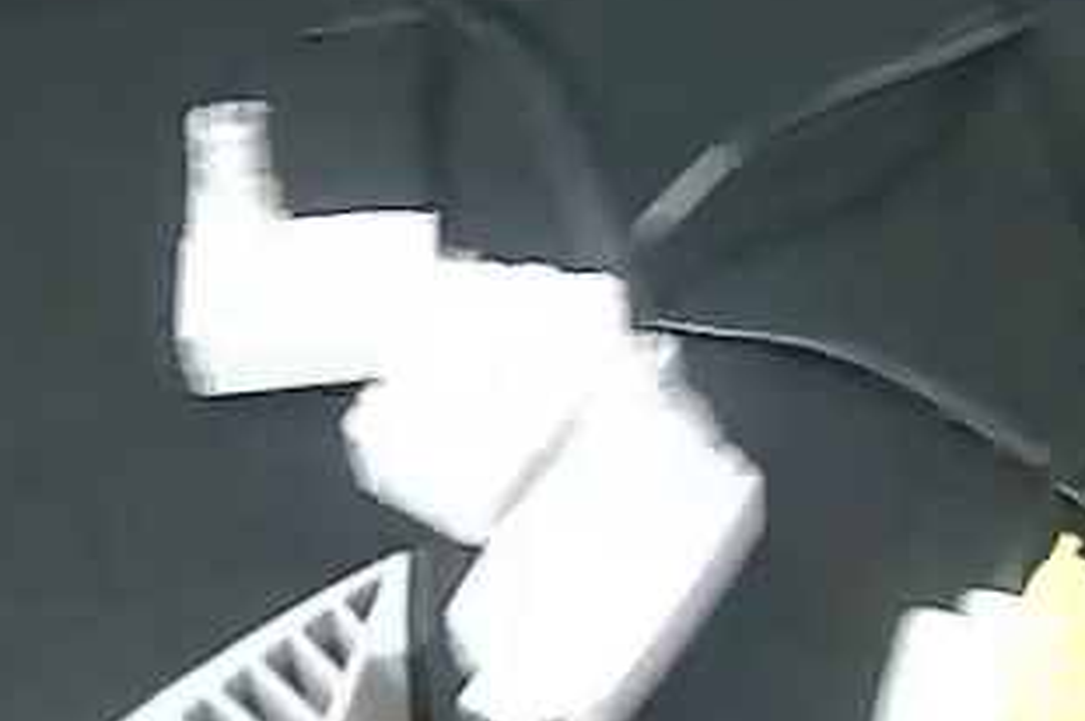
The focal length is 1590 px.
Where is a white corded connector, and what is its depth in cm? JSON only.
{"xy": [621, 547], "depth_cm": 25.3}
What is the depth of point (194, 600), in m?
0.277
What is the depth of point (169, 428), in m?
0.302
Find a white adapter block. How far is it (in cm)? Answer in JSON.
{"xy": [495, 369], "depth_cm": 27.5}
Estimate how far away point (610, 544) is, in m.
0.254
